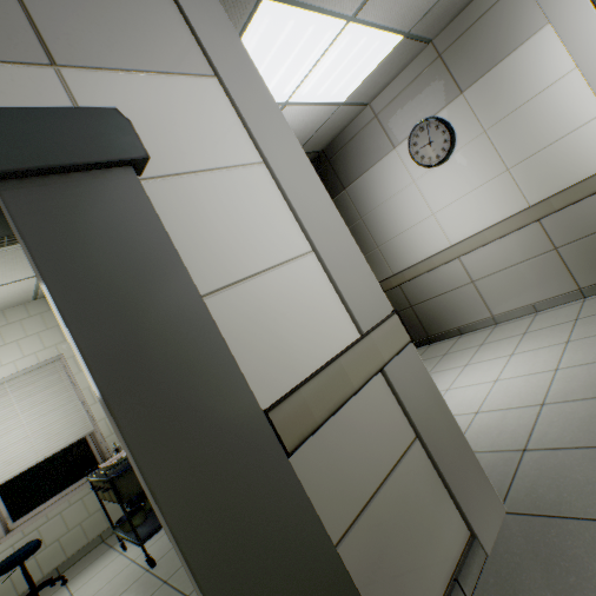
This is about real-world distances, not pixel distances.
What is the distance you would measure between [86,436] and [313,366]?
16.8 feet

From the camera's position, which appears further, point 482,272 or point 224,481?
point 482,272

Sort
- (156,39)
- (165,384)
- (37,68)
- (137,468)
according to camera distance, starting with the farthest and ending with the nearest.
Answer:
(156,39) → (37,68) → (165,384) → (137,468)

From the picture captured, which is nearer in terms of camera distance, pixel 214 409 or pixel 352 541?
pixel 214 409

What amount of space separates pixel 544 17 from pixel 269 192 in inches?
143

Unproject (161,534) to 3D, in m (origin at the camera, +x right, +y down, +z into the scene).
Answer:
(-1.44, 2.49, 4.20)

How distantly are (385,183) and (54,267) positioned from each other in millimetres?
4664

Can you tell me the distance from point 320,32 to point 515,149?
7.92 feet

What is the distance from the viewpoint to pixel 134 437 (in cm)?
106

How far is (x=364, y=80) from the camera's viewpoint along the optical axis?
4.15 metres

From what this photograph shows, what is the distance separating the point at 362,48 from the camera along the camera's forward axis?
3494mm

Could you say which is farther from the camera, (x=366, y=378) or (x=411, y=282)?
(x=411, y=282)

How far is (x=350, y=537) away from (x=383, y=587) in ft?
0.72

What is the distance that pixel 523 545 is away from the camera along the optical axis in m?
1.71

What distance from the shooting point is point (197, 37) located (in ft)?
5.97

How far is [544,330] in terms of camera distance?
3765 mm

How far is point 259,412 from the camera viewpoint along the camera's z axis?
129 cm

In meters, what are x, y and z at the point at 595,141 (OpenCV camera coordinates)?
(2.85, -1.50, 3.45)

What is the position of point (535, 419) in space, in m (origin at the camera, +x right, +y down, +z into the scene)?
(1.57, 0.80, 2.50)

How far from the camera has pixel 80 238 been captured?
114cm

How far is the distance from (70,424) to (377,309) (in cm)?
505

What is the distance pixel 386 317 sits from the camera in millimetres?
1891

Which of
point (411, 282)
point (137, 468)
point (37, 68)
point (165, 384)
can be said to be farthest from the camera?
point (411, 282)
